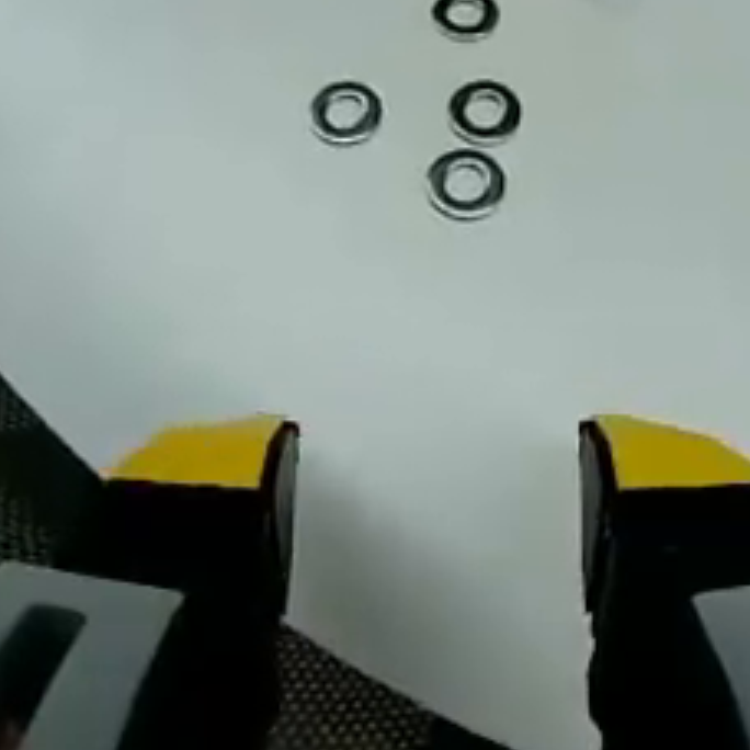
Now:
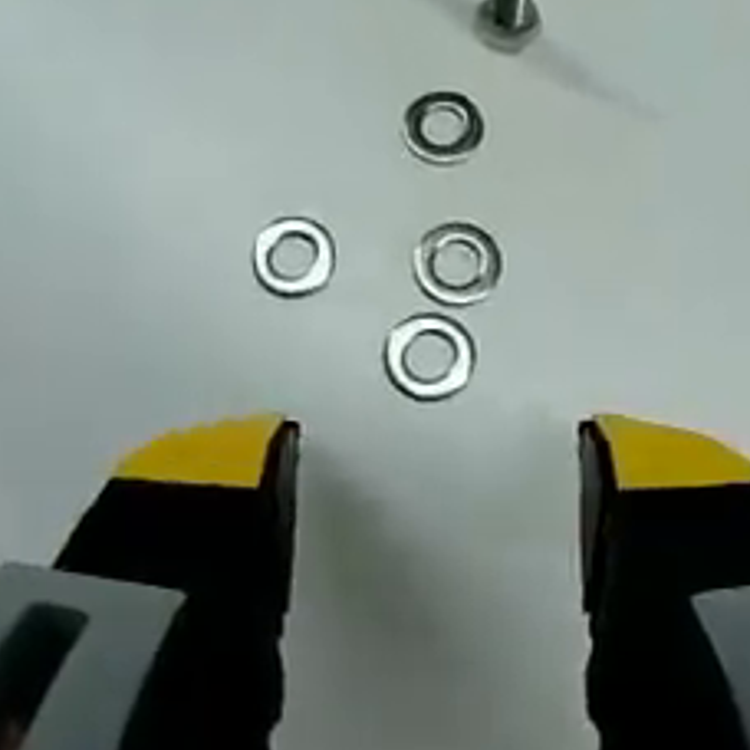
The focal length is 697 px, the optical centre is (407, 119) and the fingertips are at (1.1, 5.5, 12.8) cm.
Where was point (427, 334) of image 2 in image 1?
[462, 166]
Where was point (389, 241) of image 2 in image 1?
[426, 98]
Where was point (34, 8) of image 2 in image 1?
out of view
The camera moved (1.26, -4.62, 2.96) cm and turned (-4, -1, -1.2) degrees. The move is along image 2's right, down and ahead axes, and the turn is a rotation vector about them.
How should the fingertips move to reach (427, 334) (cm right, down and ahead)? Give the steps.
Match in image 1: (462, 166)
Lens distortion: small
Without the rotation = (462, 166) rotated by (4, 1, 1.2) degrees = (474, 119)
Disparity in y = 119 − 334 = -215 px
Pixels from centre = 119 − 119 = 0 px
Depth = (focal length × move down − pixels from centre × move ahead) ÷ disparity = (697 × (-4.62) − 0 × 2.96) ÷ (-215) = (-3220.14 − 0) ÷ (-215) = -3220.14 ÷ (-215) = 15.0 cm
Right of the camera ≈ 0.4 cm
Down from the camera ≈ 4.8 cm
From the fingertips = (right, down, depth) − fingertips = (0.4, 4.8, 15.0) − (1.1, 5.5, 12.8) = (-0.7, -0.7, 2.2) cm
Would closing now pinch that exact spot? no
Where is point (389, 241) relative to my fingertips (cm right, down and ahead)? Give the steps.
Match in image 1: (426, 98)
Lens distortion: small
Without the rotation = (426, 98) rotated by (4, 1, 1.2) degrees = (439, 50)
Disparity in y = 50 − 241 = -191 px
Pixels from centre = 50 − 119 = -69 px
Depth = (focal length × move down − pixels from centre × move ahead) ÷ disparity = (697 × (-4.62) − (-69) × 2.96) ÷ (-191) = (-3220.14 − (-204.24)) ÷ (-191) = -3015.9 ÷ (-191) = 15.8 cm
Right of the camera = (x − centre x) × depth ÷ focal length = (389 − 407) × 15.8 ÷ 697 = -0.4 cm
Down from the camera = (y − centre y) × depth ÷ focal length = (241 − 119) × 15.8 ÷ 697 = 2.8 cm
From the fingertips = (right, down, depth) − fingertips = (-0.4, 2.8, 15.8) − (1.1, 5.5, 12.8) = (-1.5, -2.7, 3.0) cm
Would closing now pinch that exact spot? no
